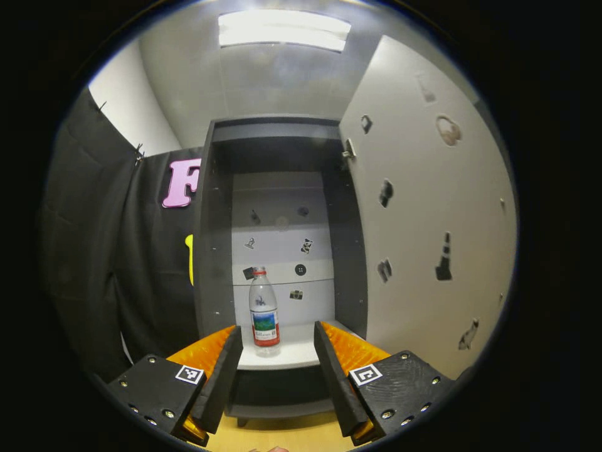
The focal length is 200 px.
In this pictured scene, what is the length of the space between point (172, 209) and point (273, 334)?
0.949 meters

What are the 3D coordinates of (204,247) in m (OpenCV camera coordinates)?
(-0.206, 0.052, 0.388)

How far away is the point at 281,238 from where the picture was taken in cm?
70.5

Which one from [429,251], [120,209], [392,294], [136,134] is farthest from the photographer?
[136,134]

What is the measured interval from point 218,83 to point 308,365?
2.985m

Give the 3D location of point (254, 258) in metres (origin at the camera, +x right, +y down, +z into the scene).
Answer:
(-0.159, 0.128, 0.670)

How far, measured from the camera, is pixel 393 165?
32.3cm

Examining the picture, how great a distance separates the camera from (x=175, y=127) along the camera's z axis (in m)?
2.388

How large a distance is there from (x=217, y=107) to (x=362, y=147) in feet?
9.057

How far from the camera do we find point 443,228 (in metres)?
0.220

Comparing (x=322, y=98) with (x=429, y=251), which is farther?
(x=322, y=98)

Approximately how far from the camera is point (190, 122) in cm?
235.1

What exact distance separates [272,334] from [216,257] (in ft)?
0.861

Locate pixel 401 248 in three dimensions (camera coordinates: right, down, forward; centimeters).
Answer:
(17.7, 4.4, 31.4)

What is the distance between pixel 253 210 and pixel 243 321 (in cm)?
45.9

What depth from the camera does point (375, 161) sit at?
0.382 metres

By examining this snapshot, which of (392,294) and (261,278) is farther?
(261,278)

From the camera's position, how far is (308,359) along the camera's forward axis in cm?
34.2

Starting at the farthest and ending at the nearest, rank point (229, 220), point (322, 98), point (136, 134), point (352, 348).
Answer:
point (322, 98), point (136, 134), point (229, 220), point (352, 348)

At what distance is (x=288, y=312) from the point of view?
2.118 ft

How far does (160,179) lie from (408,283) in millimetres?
1372

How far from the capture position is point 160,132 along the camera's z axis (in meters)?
2.063
